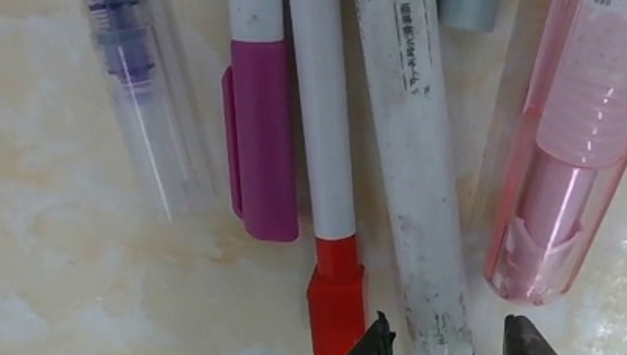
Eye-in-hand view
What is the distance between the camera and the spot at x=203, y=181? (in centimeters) 15.6 cm.
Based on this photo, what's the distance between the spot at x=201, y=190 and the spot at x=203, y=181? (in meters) 0.002 m.
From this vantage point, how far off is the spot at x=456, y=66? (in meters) 0.142 m.
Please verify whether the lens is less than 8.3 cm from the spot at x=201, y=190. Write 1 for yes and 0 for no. 0
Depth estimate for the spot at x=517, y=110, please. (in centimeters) 14.3 cm.
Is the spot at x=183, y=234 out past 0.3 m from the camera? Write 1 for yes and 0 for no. 0
